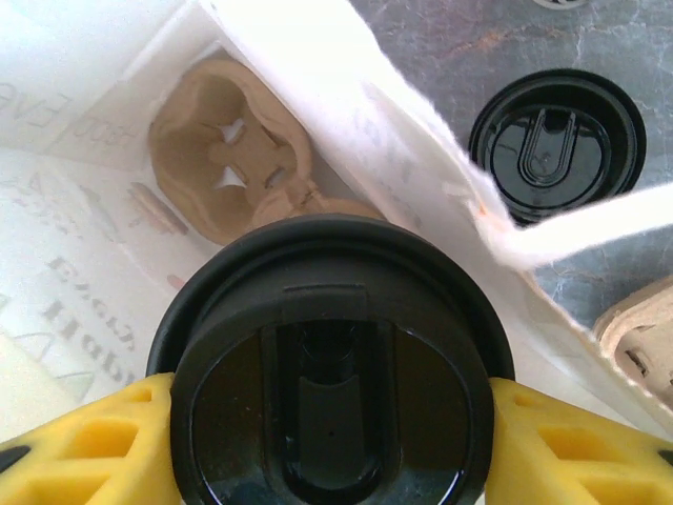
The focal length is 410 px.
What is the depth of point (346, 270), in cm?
8.4
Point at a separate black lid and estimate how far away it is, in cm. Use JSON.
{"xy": [559, 141], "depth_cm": 23.9}
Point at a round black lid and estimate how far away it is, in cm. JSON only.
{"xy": [332, 349], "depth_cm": 8.4}
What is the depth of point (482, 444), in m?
0.08
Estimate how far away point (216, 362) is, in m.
0.08
